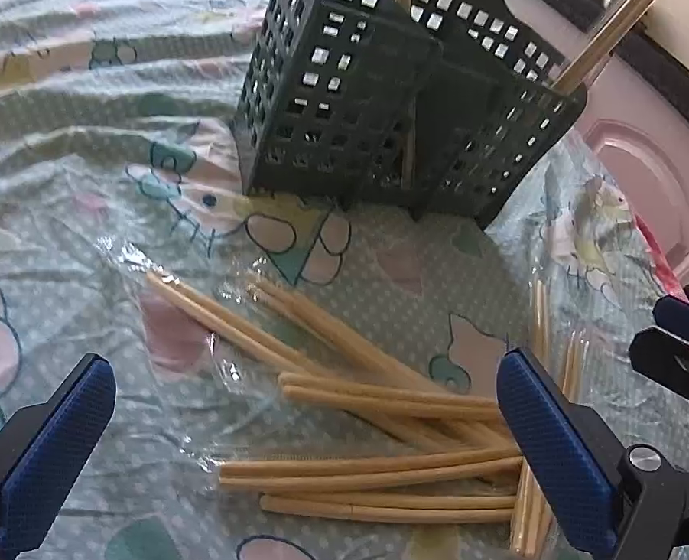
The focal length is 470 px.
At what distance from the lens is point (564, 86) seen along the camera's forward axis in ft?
0.77

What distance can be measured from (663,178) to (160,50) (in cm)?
63.6

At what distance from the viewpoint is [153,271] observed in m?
0.17

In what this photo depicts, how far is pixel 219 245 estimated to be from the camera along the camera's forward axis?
0.655 feet

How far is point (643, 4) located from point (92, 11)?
1.202 feet

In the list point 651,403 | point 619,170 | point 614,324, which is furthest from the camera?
point 619,170

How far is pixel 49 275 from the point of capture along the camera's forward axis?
0.506 ft

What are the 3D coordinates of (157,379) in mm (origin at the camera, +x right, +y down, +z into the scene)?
(-63, 35, 152)

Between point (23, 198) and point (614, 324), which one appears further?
point (614, 324)

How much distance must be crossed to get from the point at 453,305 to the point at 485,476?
9.4 centimetres

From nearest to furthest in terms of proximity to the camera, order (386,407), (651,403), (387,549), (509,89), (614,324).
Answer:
(387,549) → (386,407) → (509,89) → (651,403) → (614,324)

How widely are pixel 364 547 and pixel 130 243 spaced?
0.486 ft

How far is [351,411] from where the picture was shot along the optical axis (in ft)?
0.58

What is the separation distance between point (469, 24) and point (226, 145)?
0.17 metres

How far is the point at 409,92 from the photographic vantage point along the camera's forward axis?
0.674ft

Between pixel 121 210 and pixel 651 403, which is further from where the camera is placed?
pixel 651 403

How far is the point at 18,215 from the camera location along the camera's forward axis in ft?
0.53

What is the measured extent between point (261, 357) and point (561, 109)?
21.1 centimetres

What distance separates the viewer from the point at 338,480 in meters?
0.15

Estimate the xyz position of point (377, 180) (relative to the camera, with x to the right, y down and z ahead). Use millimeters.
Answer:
(18, -54, 254)

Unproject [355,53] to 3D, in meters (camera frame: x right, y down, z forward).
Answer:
(0.006, -0.095, 0.183)

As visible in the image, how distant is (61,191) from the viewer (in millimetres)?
177

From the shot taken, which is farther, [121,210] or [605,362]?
[605,362]
